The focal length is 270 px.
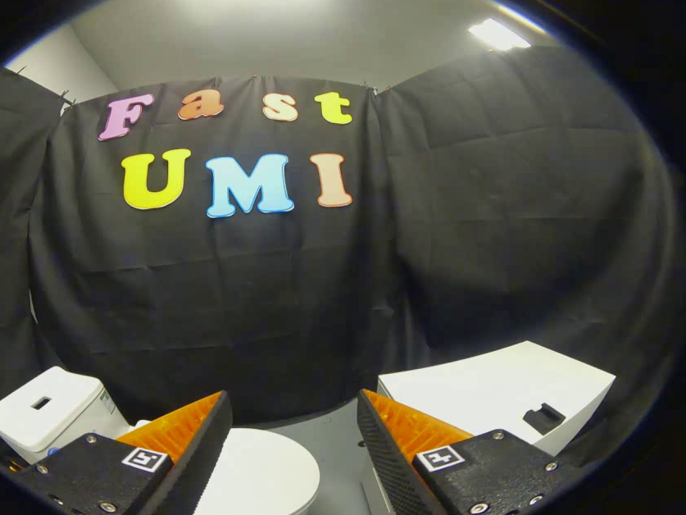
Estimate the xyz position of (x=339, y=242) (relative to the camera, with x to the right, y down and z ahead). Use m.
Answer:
(-0.013, -0.076, 1.169)

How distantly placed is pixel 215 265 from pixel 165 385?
0.648m

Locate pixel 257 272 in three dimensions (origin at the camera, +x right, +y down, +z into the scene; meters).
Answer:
(-0.337, 0.067, 1.028)

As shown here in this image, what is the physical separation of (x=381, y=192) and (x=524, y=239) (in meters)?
0.700

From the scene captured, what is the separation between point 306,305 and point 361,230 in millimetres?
458

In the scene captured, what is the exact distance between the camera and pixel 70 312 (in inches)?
26.15

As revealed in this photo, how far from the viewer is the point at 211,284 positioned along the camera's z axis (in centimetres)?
95.5

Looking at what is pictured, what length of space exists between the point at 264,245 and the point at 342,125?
85.3 cm

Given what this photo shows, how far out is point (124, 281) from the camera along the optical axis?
81.0 centimetres

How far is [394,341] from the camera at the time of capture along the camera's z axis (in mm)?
1190

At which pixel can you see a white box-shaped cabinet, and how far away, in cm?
(499,391), 39.7 cm

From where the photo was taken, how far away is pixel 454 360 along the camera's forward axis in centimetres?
91.7

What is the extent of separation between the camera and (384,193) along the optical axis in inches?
48.23

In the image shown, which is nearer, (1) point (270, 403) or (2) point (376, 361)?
(1) point (270, 403)

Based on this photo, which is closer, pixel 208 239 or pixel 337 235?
pixel 208 239

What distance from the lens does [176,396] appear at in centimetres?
84.2

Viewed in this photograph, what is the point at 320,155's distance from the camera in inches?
46.84
